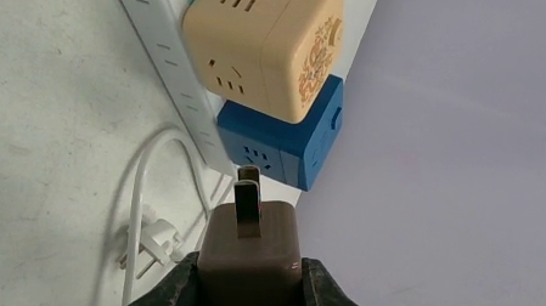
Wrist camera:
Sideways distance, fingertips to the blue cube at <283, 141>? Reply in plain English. Just about 1.0 cm right.
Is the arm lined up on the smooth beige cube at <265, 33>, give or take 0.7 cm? Nope
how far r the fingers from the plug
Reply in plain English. The plug is 3.1 cm away.
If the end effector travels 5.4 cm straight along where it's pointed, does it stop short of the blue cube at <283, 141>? Yep
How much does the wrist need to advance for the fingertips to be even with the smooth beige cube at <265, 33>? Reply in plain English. 10.7 cm.
